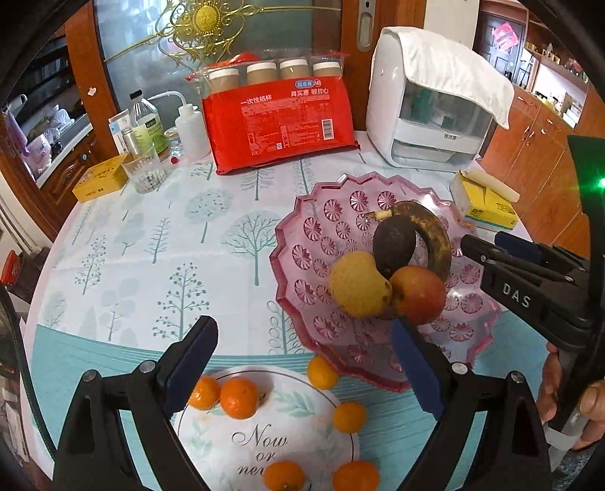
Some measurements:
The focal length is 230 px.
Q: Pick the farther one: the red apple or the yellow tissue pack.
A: That's the yellow tissue pack.
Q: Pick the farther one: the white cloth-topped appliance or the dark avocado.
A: That's the white cloth-topped appliance.
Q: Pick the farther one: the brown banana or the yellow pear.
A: That's the brown banana.
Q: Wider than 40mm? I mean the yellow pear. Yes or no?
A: yes
